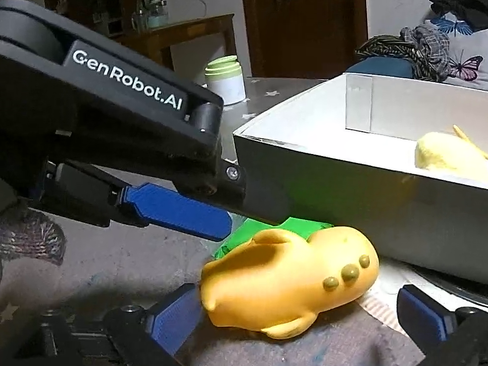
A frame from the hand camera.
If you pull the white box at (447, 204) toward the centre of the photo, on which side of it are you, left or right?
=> left
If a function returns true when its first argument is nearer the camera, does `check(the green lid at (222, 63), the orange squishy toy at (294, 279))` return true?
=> no
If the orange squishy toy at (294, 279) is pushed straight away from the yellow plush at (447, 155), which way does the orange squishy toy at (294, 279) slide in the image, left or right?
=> left
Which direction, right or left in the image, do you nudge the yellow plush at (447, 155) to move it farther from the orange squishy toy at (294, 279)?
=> right
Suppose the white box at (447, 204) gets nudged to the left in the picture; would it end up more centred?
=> yes
